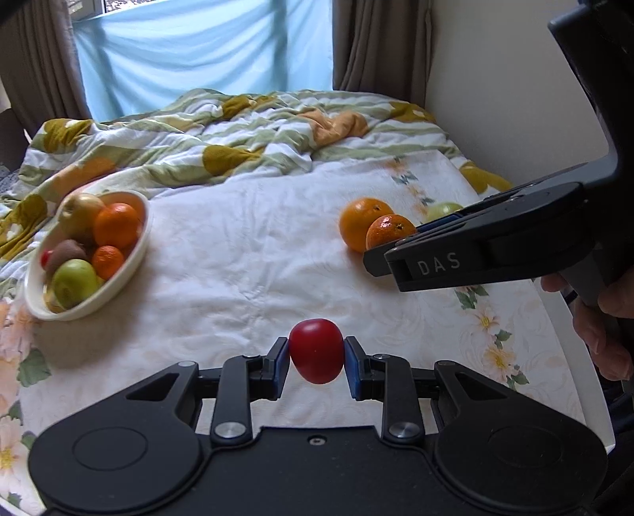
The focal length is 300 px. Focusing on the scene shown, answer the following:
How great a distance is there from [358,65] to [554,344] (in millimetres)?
1346

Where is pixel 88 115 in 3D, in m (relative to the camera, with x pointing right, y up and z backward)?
(-1.124, 0.797, -0.953)

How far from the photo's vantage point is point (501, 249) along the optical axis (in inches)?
3.68

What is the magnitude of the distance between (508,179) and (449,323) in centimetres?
80.2

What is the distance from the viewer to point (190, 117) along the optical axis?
0.88 meters

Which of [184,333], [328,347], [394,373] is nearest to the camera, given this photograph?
[394,373]

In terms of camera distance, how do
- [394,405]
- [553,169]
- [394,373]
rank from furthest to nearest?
1. [553,169]
2. [394,373]
3. [394,405]

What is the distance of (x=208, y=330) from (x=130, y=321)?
83 mm

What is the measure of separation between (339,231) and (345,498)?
0.918ft

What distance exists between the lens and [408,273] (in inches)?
5.04

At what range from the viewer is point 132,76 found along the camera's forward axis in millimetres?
1006

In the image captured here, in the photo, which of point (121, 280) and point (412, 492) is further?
point (121, 280)

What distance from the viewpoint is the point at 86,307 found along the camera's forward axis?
0.692 ft

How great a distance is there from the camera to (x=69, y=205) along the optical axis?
25.4cm

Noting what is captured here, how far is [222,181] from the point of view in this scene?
667 mm

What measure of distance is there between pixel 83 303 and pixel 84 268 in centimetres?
3.7

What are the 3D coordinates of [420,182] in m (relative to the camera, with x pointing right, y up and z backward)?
(0.140, 0.129, -0.371)

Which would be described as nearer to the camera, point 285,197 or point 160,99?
point 285,197

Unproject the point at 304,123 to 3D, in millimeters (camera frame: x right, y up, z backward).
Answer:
(-36, 440, -763)

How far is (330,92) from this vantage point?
107.5 cm

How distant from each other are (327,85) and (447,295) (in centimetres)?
145.8

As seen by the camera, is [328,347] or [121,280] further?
[121,280]

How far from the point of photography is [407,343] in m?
0.23
